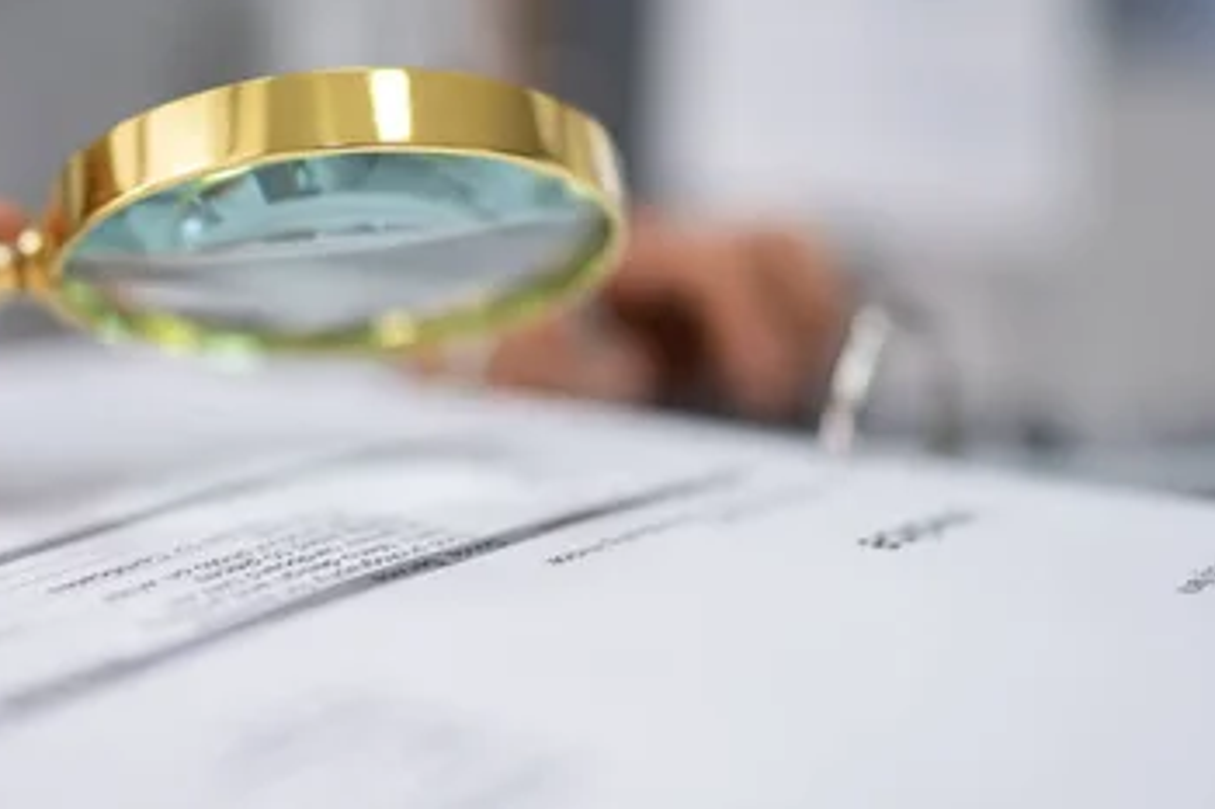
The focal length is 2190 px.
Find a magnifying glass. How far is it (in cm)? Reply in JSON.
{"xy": [321, 220], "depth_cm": 30.7}
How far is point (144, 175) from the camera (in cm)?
28.7
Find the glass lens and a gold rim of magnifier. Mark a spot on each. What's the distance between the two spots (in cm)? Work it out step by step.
Glass lens: at (331, 244), depth ≈ 31.8 cm
Gold rim of magnifier: at (296, 137), depth ≈ 27.8 cm
Gap in the image plane ≈ 1.3 cm
Depth gap = 31.8 - 27.8 = 4.0 cm
Total distance = √(gap in the image plane² + depth gap²) = √(1.3² + 4.0²) = 4.2 cm
